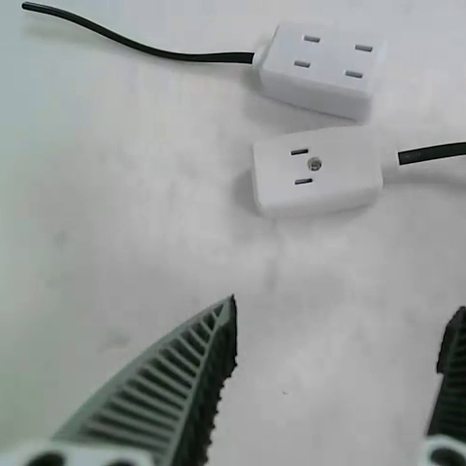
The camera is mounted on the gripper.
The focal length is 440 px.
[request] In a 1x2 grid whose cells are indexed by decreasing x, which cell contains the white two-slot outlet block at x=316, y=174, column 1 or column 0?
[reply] Column 0.
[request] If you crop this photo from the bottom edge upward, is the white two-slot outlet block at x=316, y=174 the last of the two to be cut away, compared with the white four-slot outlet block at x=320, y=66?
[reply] No.
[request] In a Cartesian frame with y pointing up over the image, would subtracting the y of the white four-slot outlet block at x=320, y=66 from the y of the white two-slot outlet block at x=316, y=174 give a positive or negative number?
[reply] Negative.
